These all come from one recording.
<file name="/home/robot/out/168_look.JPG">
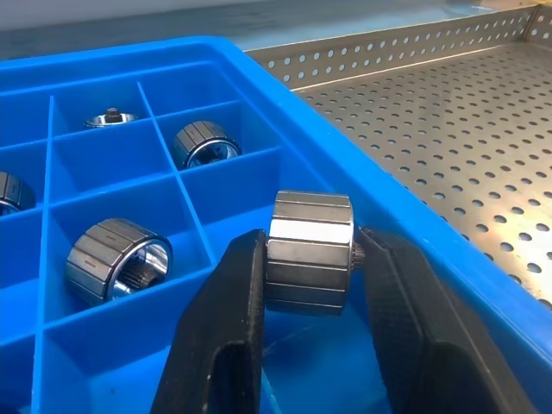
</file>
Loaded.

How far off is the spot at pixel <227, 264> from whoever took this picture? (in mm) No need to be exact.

Approx. 76 mm.

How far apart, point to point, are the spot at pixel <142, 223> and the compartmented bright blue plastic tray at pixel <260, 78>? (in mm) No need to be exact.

Approx. 97 mm.

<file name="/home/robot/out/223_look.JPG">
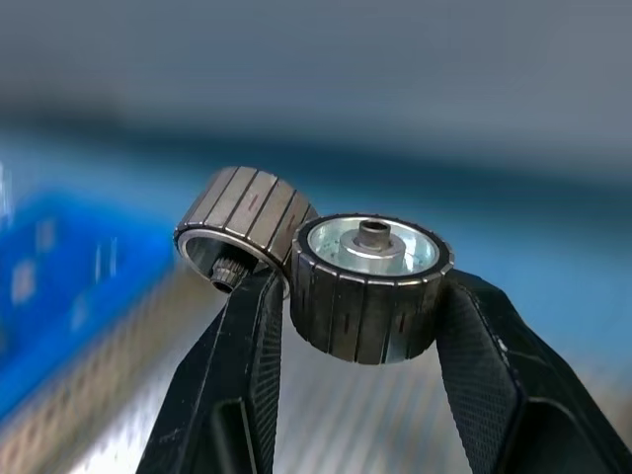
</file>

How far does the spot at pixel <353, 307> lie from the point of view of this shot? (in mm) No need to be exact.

Approx. 80 mm.

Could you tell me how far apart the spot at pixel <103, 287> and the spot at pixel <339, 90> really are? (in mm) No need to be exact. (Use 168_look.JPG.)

Approx. 270 mm.

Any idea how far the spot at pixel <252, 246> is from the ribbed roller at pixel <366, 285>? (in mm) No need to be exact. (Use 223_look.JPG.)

Approx. 32 mm.

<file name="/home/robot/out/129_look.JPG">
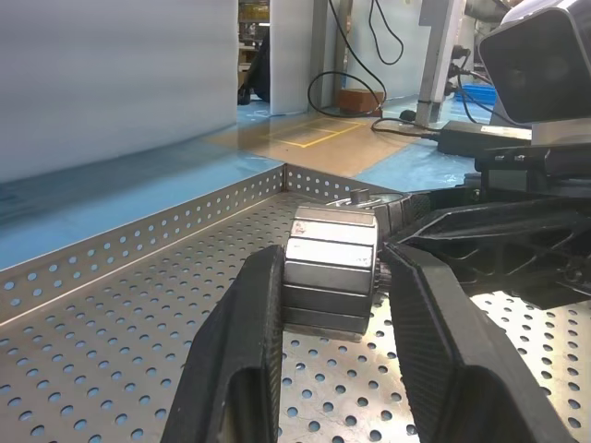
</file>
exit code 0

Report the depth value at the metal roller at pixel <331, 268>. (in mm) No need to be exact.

Approx. 87 mm.

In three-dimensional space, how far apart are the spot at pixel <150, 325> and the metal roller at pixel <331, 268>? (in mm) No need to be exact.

Approx. 221 mm.

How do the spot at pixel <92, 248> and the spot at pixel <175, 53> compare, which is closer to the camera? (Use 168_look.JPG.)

The spot at pixel <92, 248>.

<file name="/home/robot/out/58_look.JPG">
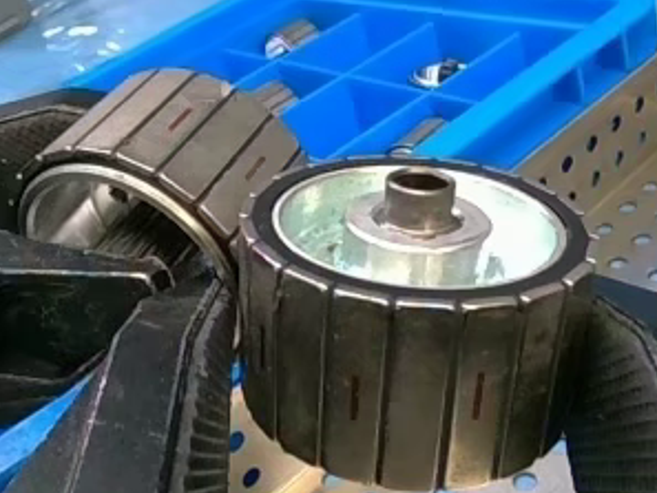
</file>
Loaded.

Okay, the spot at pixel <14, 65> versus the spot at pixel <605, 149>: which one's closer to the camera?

The spot at pixel <605, 149>.

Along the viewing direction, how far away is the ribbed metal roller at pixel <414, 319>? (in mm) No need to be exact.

Approx. 77 mm.

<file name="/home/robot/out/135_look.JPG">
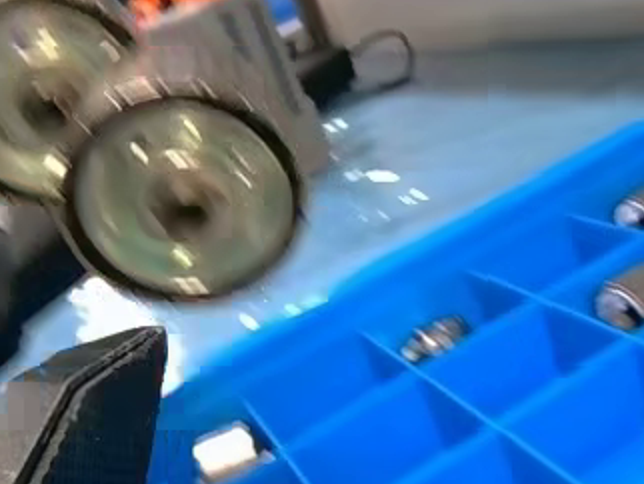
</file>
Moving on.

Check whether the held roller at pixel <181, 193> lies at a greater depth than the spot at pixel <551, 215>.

No.

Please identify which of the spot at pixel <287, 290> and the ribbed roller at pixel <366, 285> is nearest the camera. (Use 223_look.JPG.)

The ribbed roller at pixel <366, 285>.

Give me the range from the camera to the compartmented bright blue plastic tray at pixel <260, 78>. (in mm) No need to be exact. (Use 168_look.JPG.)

Approx. 179 mm.

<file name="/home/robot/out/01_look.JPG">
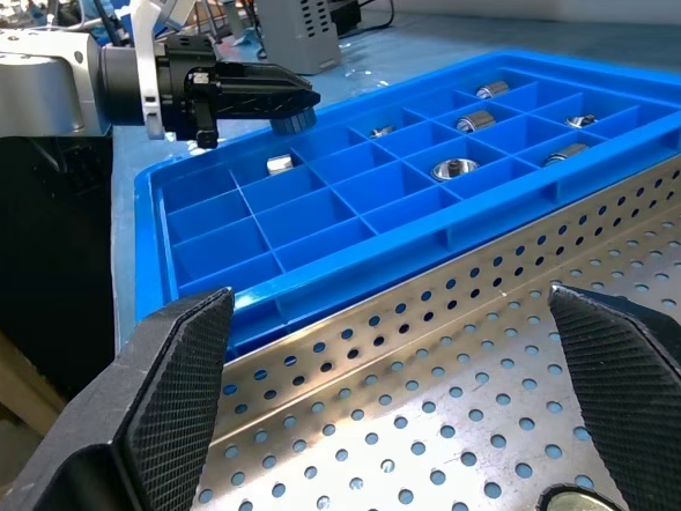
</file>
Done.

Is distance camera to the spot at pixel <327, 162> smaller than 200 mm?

No.

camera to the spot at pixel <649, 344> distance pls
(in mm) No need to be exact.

Approx. 71 mm.

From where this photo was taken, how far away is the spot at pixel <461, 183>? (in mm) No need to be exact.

Approx. 293 mm.

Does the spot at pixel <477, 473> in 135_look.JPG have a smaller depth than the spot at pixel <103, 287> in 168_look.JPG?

No.

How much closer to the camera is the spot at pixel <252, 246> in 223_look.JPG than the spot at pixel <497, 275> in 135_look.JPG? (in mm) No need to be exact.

252 mm.

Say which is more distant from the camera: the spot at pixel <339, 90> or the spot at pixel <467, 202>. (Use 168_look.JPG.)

The spot at pixel <339, 90>.

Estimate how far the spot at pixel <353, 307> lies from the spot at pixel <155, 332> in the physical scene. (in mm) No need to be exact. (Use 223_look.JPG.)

Approx. 309 mm.

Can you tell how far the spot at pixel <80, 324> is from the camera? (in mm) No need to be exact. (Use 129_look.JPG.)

Approx. 263 mm.

